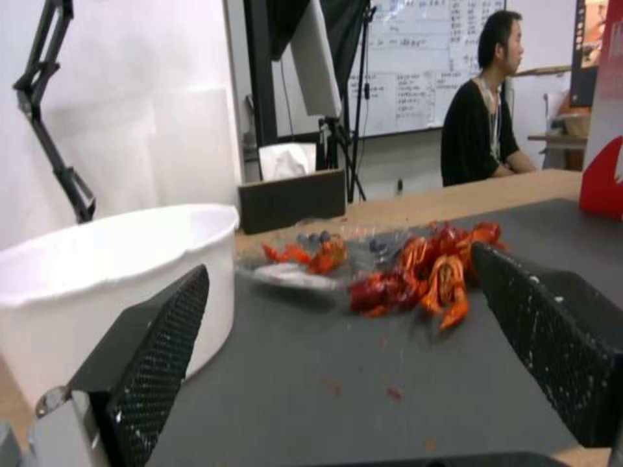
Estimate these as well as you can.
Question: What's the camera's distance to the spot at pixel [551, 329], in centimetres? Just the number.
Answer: 7.9

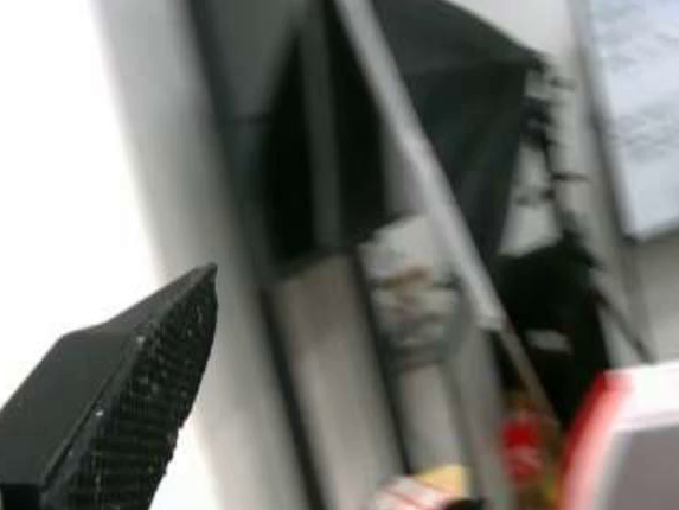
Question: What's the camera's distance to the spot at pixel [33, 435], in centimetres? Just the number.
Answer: 8.3

